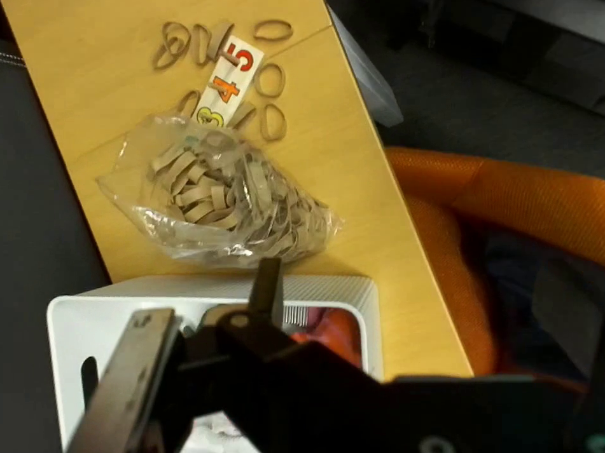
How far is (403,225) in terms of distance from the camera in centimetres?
58.2

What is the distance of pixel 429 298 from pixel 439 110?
85.5 centimetres

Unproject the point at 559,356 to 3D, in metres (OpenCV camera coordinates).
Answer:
(0.374, 0.189, 0.661)

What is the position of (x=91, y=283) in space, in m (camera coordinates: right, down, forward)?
(-0.324, 0.087, 0.739)

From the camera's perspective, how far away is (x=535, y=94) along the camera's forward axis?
1.21 m

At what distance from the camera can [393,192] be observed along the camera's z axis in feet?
1.91

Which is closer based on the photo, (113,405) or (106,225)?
(113,405)

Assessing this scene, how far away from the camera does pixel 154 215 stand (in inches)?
16.88

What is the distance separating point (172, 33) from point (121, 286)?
355 millimetres

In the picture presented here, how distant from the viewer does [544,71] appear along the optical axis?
3.785 ft

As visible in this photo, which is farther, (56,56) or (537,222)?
(56,56)

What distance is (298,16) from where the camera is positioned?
600 mm

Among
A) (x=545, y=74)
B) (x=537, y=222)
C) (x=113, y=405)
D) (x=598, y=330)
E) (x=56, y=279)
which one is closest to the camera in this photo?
(x=113, y=405)

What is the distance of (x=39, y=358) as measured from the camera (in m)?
0.64

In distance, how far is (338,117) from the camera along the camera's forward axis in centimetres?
59.5

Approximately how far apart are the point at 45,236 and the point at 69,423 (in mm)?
270

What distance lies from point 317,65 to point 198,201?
24.7 centimetres

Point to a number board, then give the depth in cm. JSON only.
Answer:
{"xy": [231, 79], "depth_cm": 62.9}
